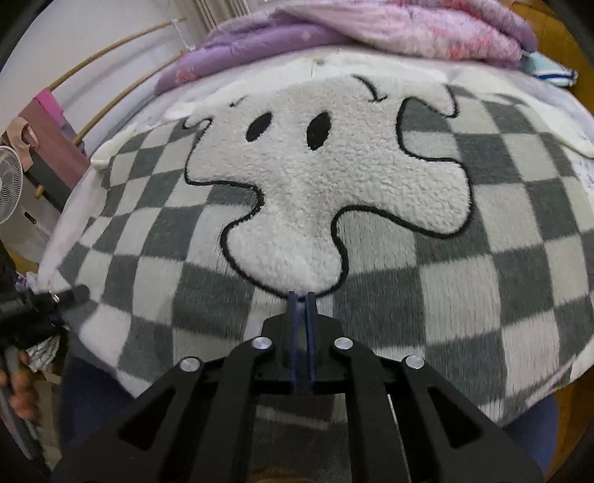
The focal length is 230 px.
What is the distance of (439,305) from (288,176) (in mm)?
119

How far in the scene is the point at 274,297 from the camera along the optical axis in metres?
0.12

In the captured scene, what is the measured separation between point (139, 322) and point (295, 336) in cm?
11.7

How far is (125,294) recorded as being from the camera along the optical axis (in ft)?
0.45

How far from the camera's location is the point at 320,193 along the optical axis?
0.454 feet

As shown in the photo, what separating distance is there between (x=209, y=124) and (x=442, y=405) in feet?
0.85

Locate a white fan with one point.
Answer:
(9, 185)

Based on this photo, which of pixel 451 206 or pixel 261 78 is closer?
pixel 451 206

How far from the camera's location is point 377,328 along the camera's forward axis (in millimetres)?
99

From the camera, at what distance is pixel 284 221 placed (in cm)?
13.7

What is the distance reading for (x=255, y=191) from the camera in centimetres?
15.2

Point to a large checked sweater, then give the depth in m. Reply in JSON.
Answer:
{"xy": [463, 268], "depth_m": 0.096}

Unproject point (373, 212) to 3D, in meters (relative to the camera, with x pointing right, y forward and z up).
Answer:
(0.046, 0.125, 0.014)

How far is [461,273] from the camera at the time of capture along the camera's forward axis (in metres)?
0.10

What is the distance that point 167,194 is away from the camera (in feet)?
0.59

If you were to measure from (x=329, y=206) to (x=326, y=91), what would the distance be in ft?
0.37

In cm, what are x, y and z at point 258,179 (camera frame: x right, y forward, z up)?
(-2.4, 15.5, 3.9)

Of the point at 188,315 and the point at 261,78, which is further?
the point at 261,78

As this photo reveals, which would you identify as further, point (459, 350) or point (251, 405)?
point (459, 350)
